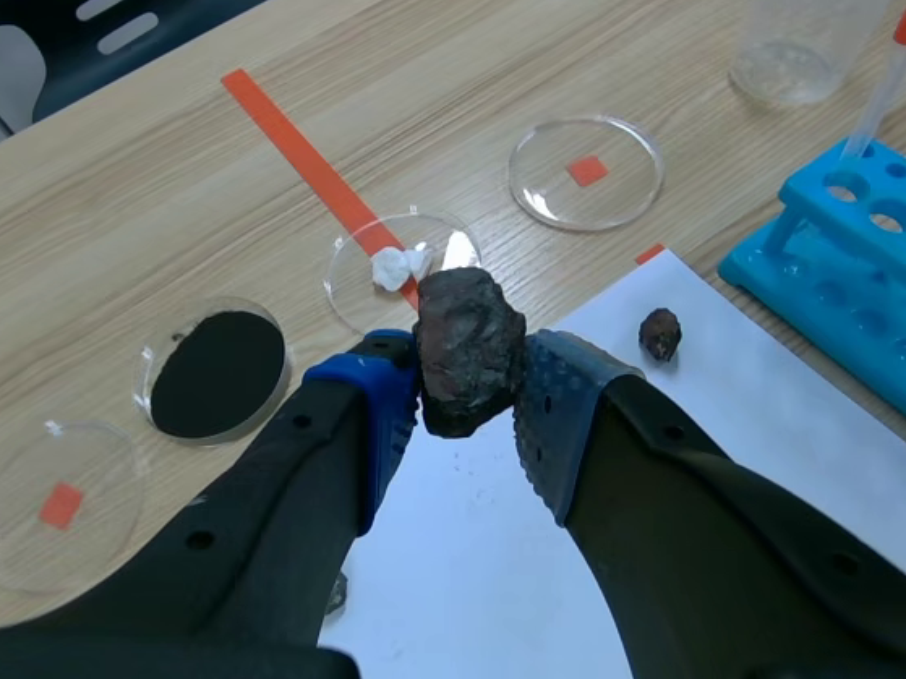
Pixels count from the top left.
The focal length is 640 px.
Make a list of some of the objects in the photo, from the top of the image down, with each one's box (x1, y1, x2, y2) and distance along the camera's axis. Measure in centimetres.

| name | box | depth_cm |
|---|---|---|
| clear glass petri dish | [509, 115, 665, 232] | 38.4 |
| clear glass petri dish | [324, 212, 481, 334] | 36.1 |
| white crumpled piece | [371, 246, 412, 292] | 35.5 |
| white crumpled piece | [404, 250, 433, 282] | 35.6 |
| clear glass petri dish | [135, 297, 292, 446] | 35.0 |
| black powder | [151, 311, 285, 439] | 34.9 |

